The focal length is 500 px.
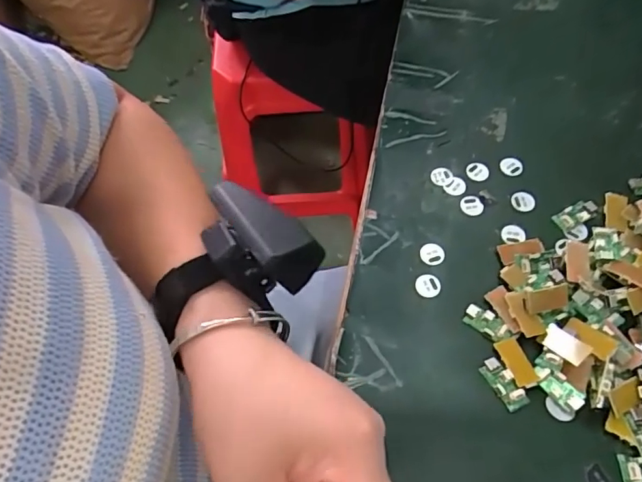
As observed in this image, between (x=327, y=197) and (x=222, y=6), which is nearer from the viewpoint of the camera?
(x=222, y=6)

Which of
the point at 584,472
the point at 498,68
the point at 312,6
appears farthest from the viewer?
the point at 312,6

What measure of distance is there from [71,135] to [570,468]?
331mm

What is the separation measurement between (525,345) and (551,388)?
3.0 cm

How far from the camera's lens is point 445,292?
13.39 inches

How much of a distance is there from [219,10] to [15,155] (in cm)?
64.2

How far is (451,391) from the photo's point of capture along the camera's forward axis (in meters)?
0.302

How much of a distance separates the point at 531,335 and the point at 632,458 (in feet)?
0.275

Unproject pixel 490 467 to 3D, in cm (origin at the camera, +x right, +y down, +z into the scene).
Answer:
(9.6, 12.8, 28.1)

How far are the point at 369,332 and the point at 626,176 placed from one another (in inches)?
9.49

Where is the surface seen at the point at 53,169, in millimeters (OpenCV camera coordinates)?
(-139, -37, 260)

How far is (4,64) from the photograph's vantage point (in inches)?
9.12

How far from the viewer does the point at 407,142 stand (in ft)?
1.330

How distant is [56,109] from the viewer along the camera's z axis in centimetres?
25.9

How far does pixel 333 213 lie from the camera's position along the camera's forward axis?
1.148 m

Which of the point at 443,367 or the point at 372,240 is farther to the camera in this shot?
the point at 372,240

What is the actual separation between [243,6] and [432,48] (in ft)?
1.236

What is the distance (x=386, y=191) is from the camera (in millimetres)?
380

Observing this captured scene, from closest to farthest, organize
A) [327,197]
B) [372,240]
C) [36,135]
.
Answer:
[36,135]
[372,240]
[327,197]

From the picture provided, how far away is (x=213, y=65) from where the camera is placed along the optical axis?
866 mm

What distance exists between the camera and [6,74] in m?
0.233

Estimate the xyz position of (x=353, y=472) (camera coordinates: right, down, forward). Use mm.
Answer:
(12, 87, 188)

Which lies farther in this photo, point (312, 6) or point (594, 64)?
point (312, 6)
